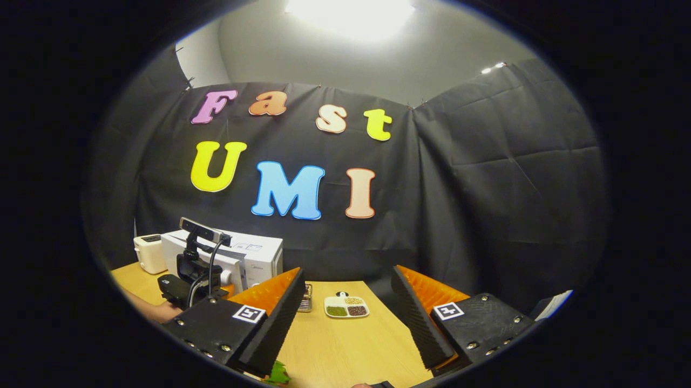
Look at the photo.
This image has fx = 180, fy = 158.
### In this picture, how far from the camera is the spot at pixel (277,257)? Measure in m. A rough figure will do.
0.53 m

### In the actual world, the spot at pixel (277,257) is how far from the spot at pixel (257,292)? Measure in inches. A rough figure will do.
20 in

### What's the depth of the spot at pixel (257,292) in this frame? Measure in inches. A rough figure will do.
4 in

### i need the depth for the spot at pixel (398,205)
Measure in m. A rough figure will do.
0.95 m

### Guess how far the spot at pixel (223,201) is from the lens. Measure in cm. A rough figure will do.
71 cm

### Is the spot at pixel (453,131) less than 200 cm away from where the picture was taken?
yes

